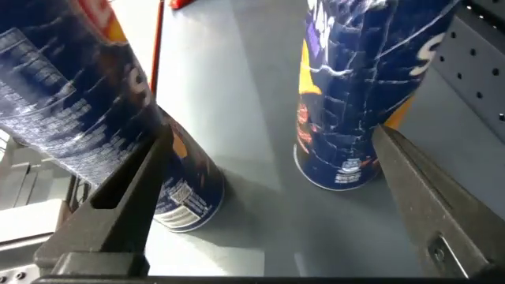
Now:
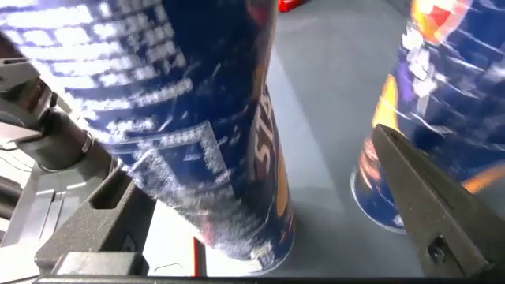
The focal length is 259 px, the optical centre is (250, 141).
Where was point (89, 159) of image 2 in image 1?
hidden
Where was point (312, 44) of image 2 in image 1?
[270, 19]
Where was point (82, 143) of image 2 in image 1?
hidden
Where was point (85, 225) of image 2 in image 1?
on the gripper
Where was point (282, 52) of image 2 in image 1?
[241, 26]
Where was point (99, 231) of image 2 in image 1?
on the gripper
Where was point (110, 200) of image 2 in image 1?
on the gripper
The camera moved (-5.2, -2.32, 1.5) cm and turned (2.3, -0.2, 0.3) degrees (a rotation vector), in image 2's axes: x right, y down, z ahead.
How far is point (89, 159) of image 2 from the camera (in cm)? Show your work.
In image 1: hidden, so can't triangulate
Estimated depth ≈ 43.7 cm
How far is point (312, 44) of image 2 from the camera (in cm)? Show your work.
In image 1: (270, 19)
Lens distortion: small
Corrected for the turn = (270, 19) rotated by (-2.3, 0.2, -0.3) degrees = (270, 31)
Shift in x = 270 − 312 = -42 px
Pixels from centre = 270 − 250 = 20 px
Depth = (focal length × move right − pixels from centre × move ahead) ÷ shift = (259 × (-5.2) − 20 × 1.5) ÷ (-42) = (-1346.8 − 30) ÷ (-42) = -1376.8 ÷ (-42) = 32.8 cm
